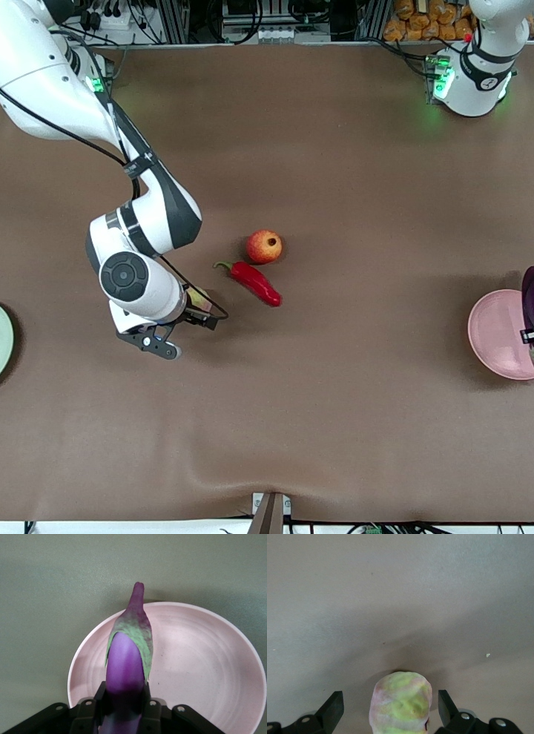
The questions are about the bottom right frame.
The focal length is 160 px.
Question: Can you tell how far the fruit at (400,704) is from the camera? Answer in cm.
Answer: 15.1 cm, roughly.

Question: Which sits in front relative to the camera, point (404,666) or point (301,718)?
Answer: Pretty sure it's point (301,718).

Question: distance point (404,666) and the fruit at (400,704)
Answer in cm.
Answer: The distance is about 5.8 cm.

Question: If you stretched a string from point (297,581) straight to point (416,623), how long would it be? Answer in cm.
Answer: Around 14.5 cm, point to point.

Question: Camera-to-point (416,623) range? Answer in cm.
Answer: Maybe 19.0 cm.

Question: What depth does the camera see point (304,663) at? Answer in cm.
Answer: I'd say 20.6 cm.

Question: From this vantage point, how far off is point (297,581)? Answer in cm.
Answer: Around 18.3 cm.

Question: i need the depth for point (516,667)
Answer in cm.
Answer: 19.8 cm.

